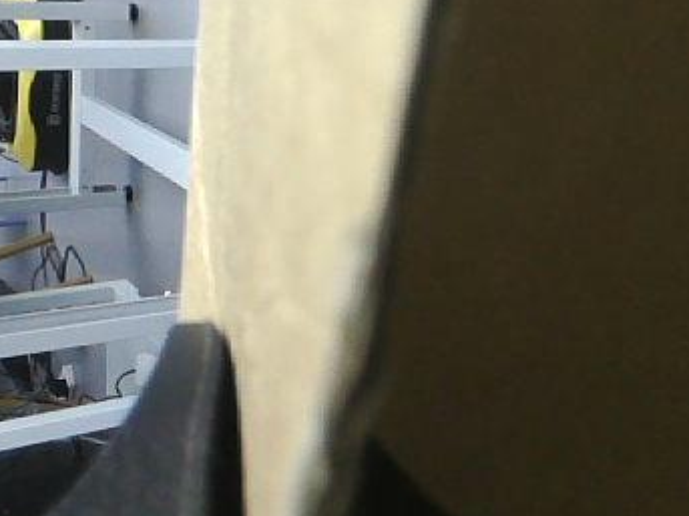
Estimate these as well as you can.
What's the depth of the spot at pixel (346, 426) in this frame in inches? -> 3.7 inches.
What's the camera depth reading for the spot at pixel (113, 203) in inches? -> 135.3 inches.
Guess how far the spot at pixel (304, 458) is from the lens. (Unit: inches) -> 3.4 inches.
Range to the spot at pixel (336, 512) in inches? -> 3.1 inches.
In this picture, how far from the camera is the spot at pixel (131, 382) in inches? -> 125.5 inches.
Measure how far the spot at pixel (131, 382) and the spot at pixel (336, 512) are from each other. (Unit: inches) -> 126.1 inches.
Tell me the distance from the viewpoint to the spot at pixel (360, 492). (Unit: inches) -> 3.2 inches.
please estimate depth for the spot at pixel (284, 434)
(Unit: inches) -> 3.6 inches.
